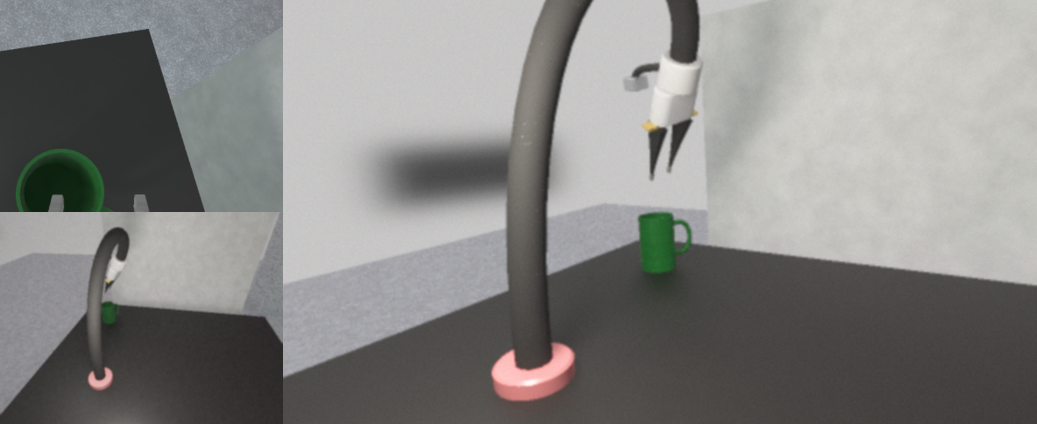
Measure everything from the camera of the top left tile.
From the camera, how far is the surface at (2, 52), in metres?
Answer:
0.335 metres.
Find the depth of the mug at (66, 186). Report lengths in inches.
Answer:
12.4 inches.
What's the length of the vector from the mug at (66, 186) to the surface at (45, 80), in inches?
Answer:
5.1 inches.
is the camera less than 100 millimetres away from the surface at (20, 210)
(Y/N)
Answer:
N.
